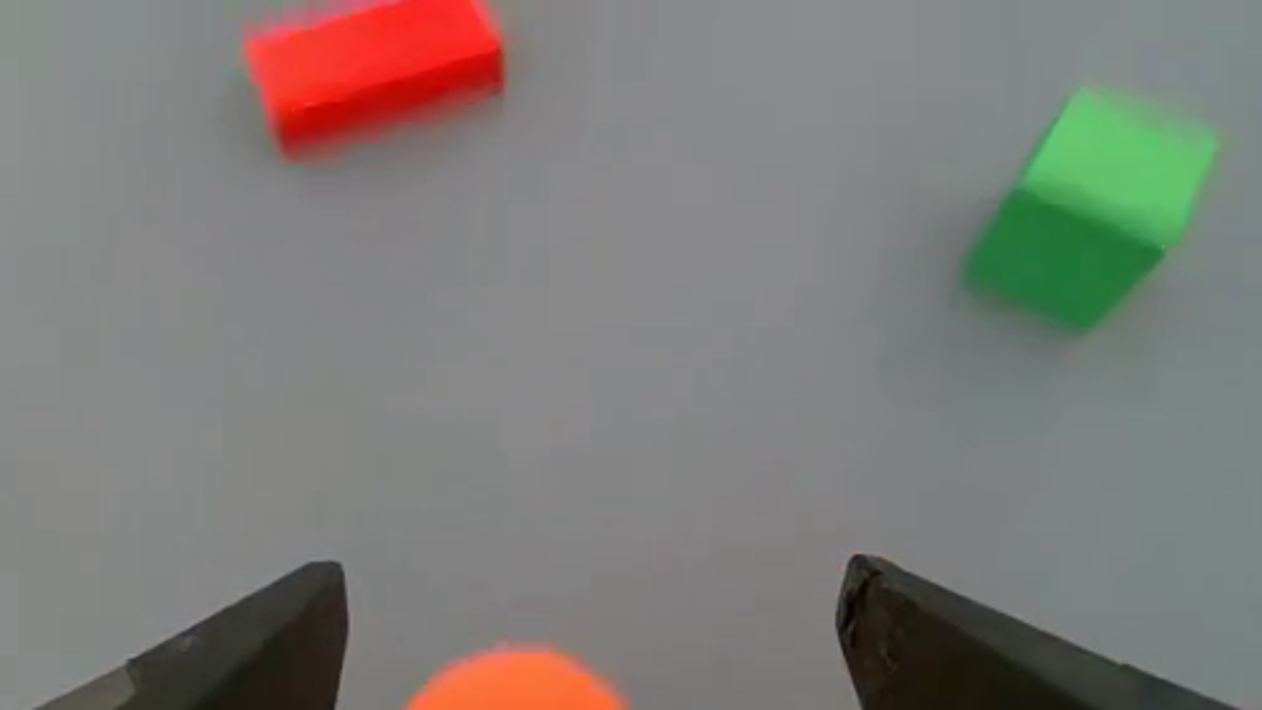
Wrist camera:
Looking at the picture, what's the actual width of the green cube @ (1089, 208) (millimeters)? 30
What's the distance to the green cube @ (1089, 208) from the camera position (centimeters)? 15.6
